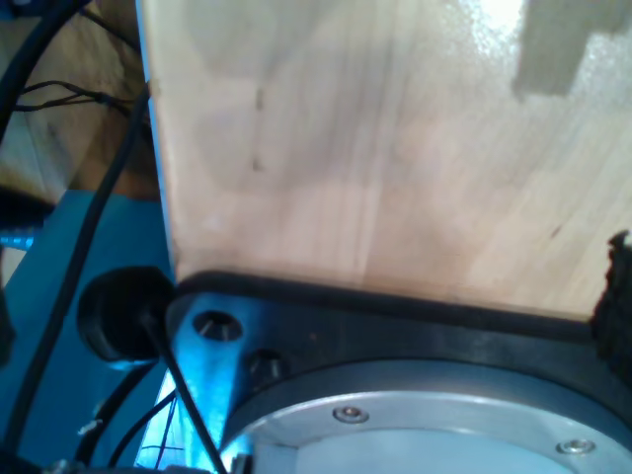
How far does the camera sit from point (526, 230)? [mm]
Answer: 114 millimetres
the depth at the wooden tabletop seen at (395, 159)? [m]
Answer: 0.106 metres
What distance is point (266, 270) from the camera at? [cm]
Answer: 13.1 centimetres
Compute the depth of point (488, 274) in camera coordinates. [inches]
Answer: 4.9 inches
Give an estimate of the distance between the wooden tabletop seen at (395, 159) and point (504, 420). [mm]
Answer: 70 millimetres
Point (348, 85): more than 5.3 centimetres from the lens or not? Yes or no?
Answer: yes
